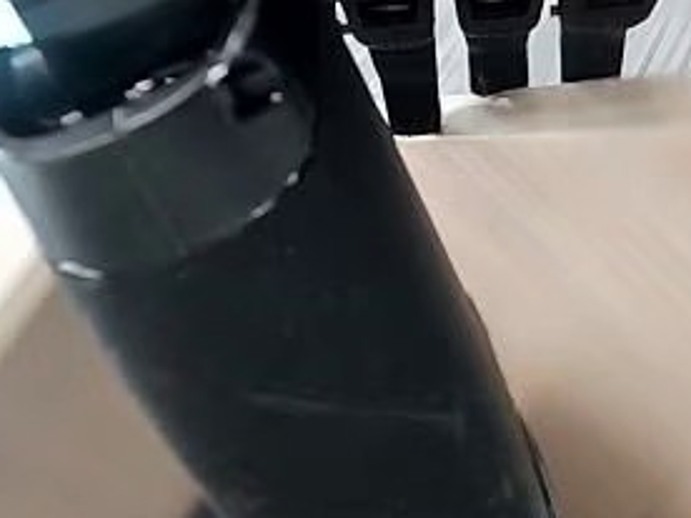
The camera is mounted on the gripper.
Seen from the camera, the point at column 226, row 259 lies at a depth of six centimetres.
The point at column 281, row 476 lies at roughly seven centimetres from the camera.
From where the picture was taken, the point at column 349, row 88 is about seven centimetres away.
The depth of the point at column 201, row 28 is six centimetres.
The distance between the camera and the point at column 279, row 454 comes out to seven centimetres.
From the lens, the point at column 259, row 271 is about six centimetres away.
